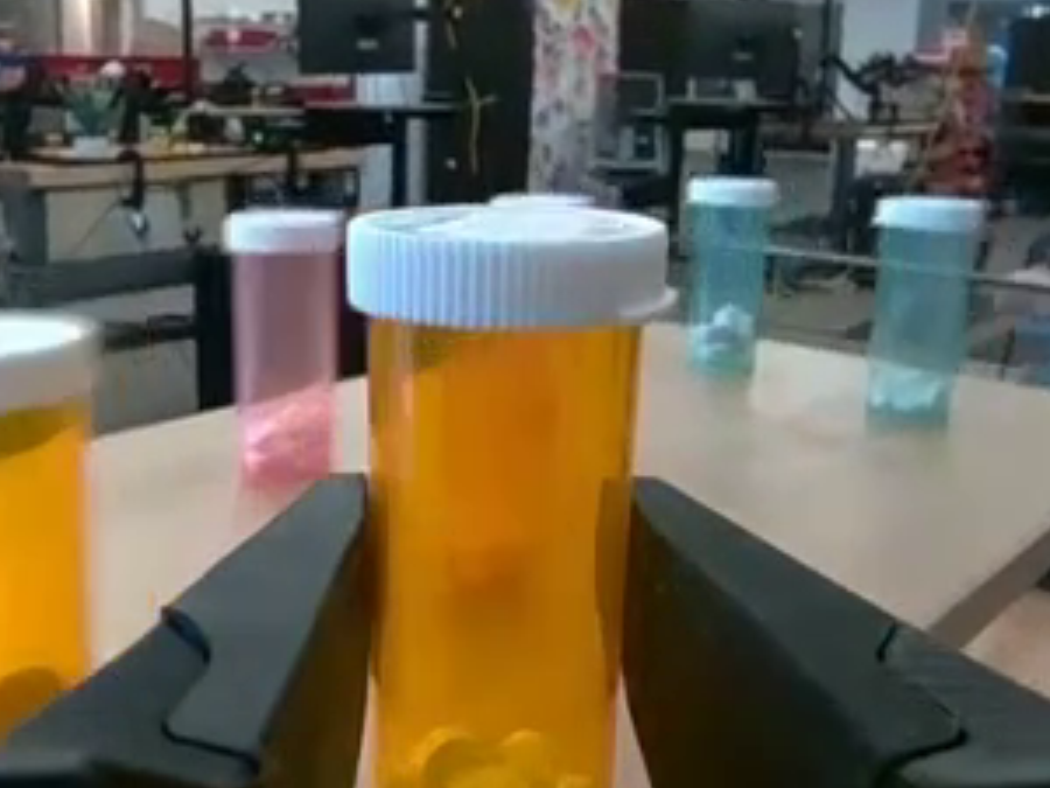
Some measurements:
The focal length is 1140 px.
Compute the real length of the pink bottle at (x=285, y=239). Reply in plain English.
0.062 metres.

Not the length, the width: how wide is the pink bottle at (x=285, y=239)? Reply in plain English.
Roughly 0.022 metres.

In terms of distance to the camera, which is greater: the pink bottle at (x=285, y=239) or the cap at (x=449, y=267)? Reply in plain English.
I think the pink bottle.

